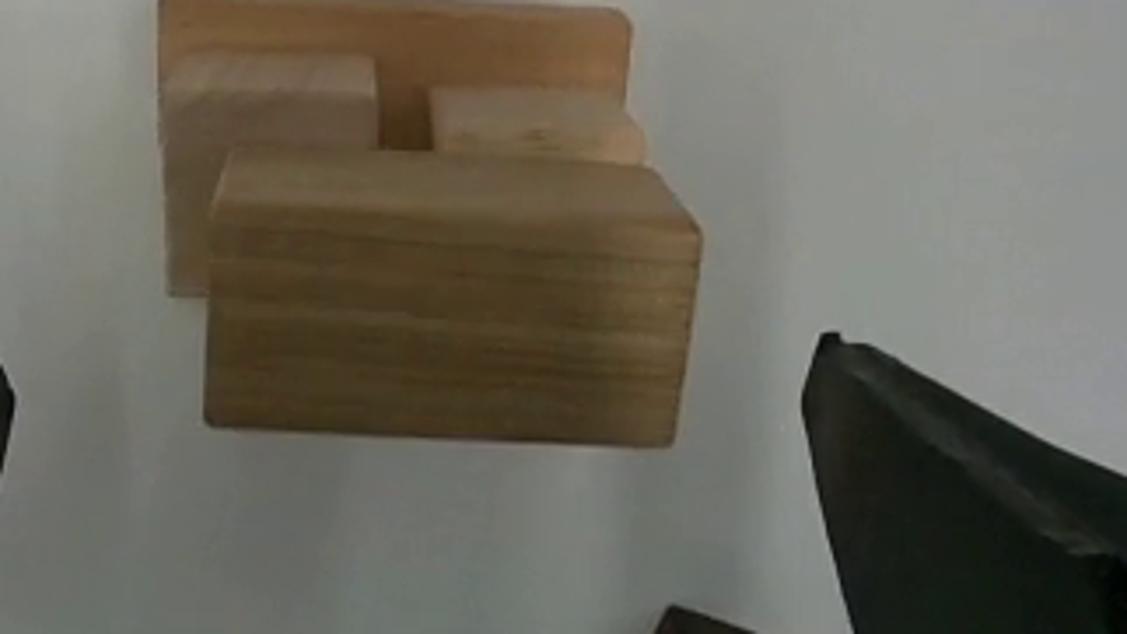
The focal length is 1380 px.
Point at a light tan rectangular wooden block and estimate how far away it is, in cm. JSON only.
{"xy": [460, 295], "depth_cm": 16.5}
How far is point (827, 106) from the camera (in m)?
0.237
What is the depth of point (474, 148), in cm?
18.9
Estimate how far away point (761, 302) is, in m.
0.246
